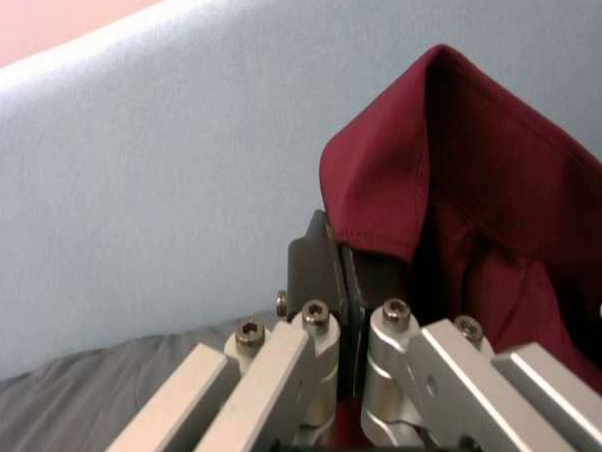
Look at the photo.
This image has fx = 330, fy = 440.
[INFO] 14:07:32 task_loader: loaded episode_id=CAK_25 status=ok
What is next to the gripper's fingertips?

A dark red cloth is next to the gripper's fingertips.

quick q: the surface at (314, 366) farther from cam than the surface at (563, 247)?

No

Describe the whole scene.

A gripper with dark fingers and pale metal linkages reaches in from the bottom of the view, with a dark red cloth at its fingertips. Behind it is a light blue-grey surface, with wrinkled grey fabric at the lower left. A patch of pinkish colour shows in the top left corner.

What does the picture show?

A robot gripper with a dark red cloth at its fingertips, in front of a light blue-grey surface.

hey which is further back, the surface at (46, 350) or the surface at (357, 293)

Comparing the surface at (46, 350) with the surface at (357, 293), the object at greater depth is the surface at (46, 350).

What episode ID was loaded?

The loaded episode ID was CAK_25.

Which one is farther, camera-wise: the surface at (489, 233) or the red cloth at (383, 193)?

Of the surface at (489, 233) and the red cloth at (383, 193), the one with the larger depth is the surface at (489, 233).

